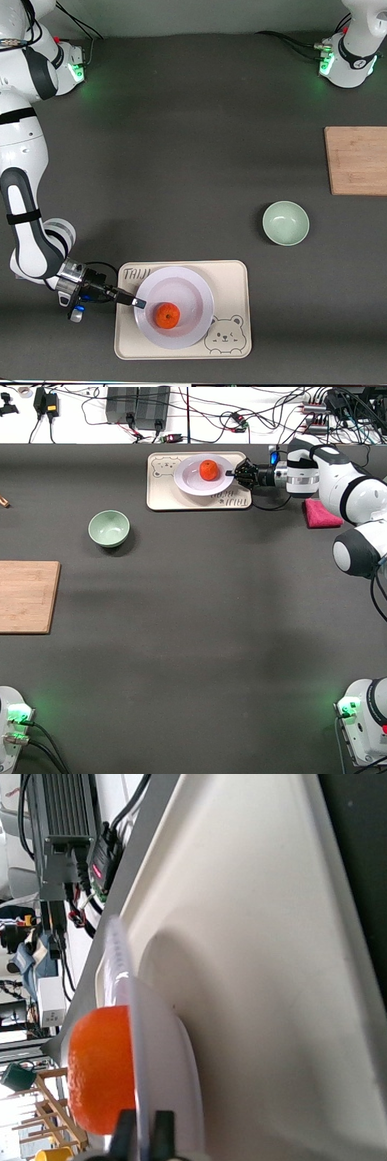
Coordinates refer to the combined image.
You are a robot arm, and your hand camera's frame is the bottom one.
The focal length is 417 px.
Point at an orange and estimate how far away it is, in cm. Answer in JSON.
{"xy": [102, 1069], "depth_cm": 18.7}
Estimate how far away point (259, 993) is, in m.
0.150
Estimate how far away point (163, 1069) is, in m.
0.163
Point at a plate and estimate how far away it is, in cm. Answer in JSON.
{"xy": [166, 1046], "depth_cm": 16.9}
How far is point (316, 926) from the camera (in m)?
0.117
